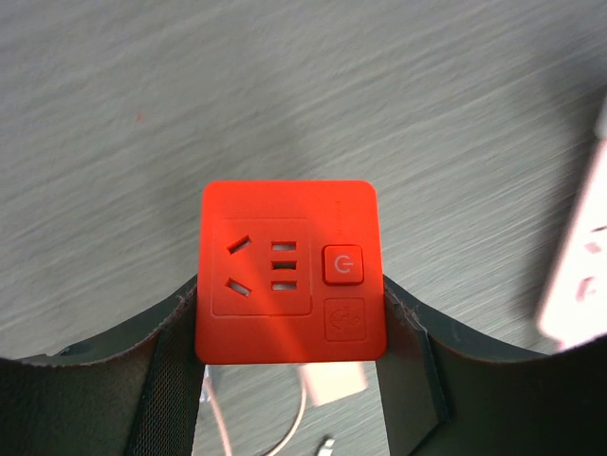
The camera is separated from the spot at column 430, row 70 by 10.4 inches.
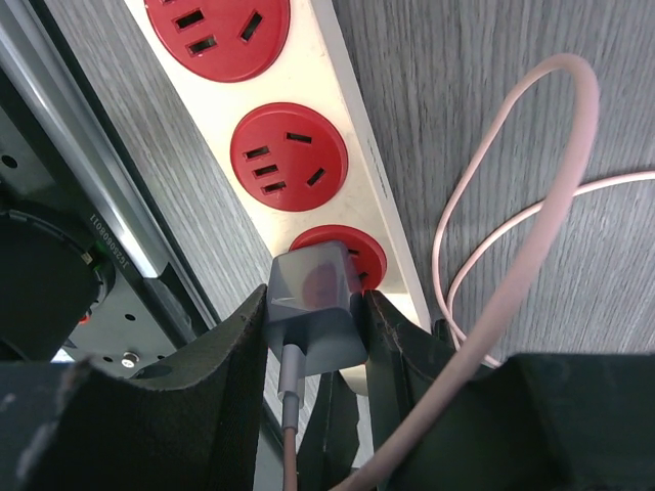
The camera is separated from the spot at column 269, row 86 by 4.5 inches.
